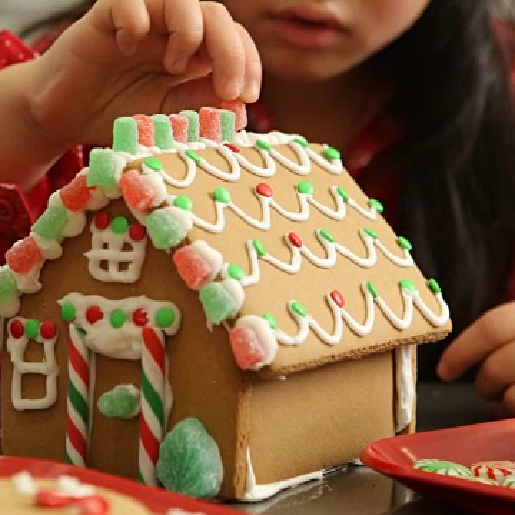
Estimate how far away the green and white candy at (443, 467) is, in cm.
72.2
